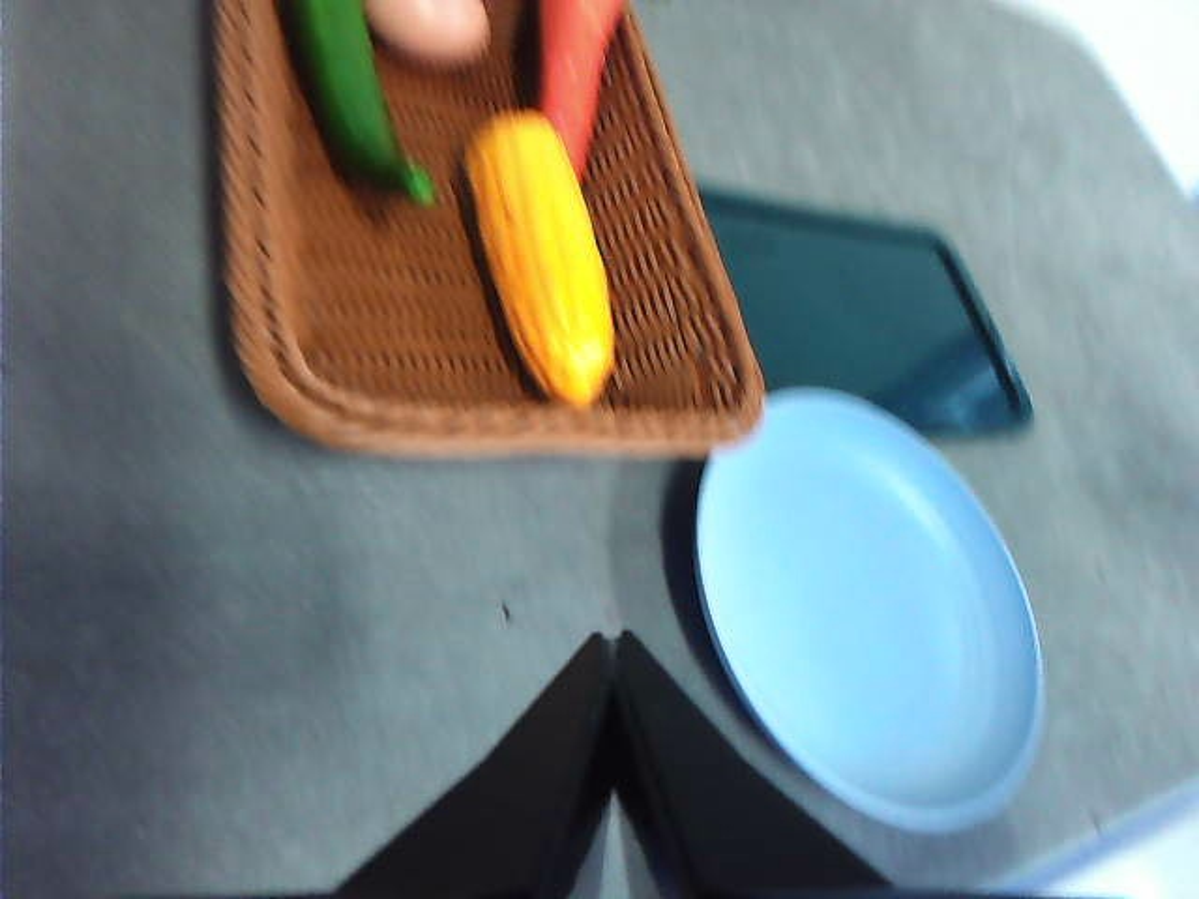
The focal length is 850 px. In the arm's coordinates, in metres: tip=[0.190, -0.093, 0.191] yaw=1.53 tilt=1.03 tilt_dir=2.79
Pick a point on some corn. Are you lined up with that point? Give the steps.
Corn: at (538, 257)
Spot straight below the gripper: (346, 847)
Gap right in the picture ≈ 0.027 m
Gap up in the picture ≈ 0.206 m
Picture right, in the arm's axes = (cos(yaw), sin(yaw)) = (cos(1.53), sin(1.53)) = (0.041, 0.999)
Picture up, in the arm's axes = (-sin(yaw), cos(yaw)) = (-0.999, 0.041)
Move = gap right × picture right + gap up × picture up = 0.027 × (0.041, 0.999) + 0.206 × (-0.999, 0.041) = (-0.205, 0.035) m
Target = tip + move = (0.190, -0.093) + (-0.205, 0.035) = (-0.015, -0.058) m
Distance to move = √((-0.205)² + 0.035²) = 0.208 m
Lined up (within 0.02 m)? 0.208 ≥ 0.02, so no
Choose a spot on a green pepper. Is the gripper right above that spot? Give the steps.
Green pepper: at (353, 92)
Spot straight below the gripper: (346, 847)
Gap right in the picture ≈ -0.055 m
Gap up in the picture ≈ 0.268 m
Picture right, in the arm's axes = (cos(yaw), sin(yaw)) = (cos(1.53), sin(1.53)) = (0.041, 0.999)
Picture up, in the arm's axes = (-sin(yaw), cos(yaw)) = (-0.999, 0.041)
Move = gap right × picture right + gap up × picture up = -0.055 × (0.041, 0.999) + 0.268 × (-0.999, 0.041) = (-0.270, -0.044) m
Target = tip + move = (0.190, -0.093) + (-0.270, -0.044) = (-0.080, -0.137) m
Distance to move = √((-0.270)² + (-0.044)²) = 0.274 m
Lined up (within 0.02 m)? 0.274 ≥ 0.02, so no
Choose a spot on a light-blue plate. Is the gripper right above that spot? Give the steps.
Light-blue plate: at (866, 604)
Spot straight below the gripper: (346, 847)
Gap right in the picture ≈ 0.223 m
Gap up in the picture ≈ 0.121 m
Picture right, in the arm's axes = (cos(yaw), sin(yaw)) = (cos(1.53), sin(1.53)) = (0.041, 0.999)
Picture up, in the arm's axes = (-sin(yaw), cos(yaw)) = (-0.999, 0.041)
Move = gap right × picture right + gap up × picture up = 0.223 × (0.041, 0.999) + 0.121 × (-0.999, 0.041) = (-0.112, 0.228) m
Target = tip + move = (0.190, -0.093) + (-0.112, 0.228) = (0.078, 0.135) m
Distance to move = √((-0.112)² + 0.228²) = 0.254 m
Lined up (within 0.02 m)? 0.254 ≥ 0.02, so no
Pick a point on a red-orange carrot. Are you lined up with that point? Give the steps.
Red-orange carrot: at (574, 68)
Spot straight below the gripper: (346, 847)
Gap right in the picture ≈ 0.034 m
Gap up in the picture ≈ 0.324 m
Picture right, in the arm's axes = (cos(yaw), sin(yaw)) = (cos(1.53), sin(1.53)) = (0.041, 0.999)
Picture up, in the arm's axes = (-sin(yaw), cos(yaw)) = (-0.999, 0.041)
Move = gap right × picture right + gap up × picture up = 0.034 × (0.041, 0.999) + 0.324 × (-0.999, 0.041) = (-0.322, 0.047) m
Target = tip + move = (0.190, -0.093) + (-0.322, 0.047) = (-0.132, -0.046) m
Distance to move = √((-0.322)² + 0.047²) = 0.325 m
Lined up (within 0.02 m)? 0.325 ≥ 0.02, so no
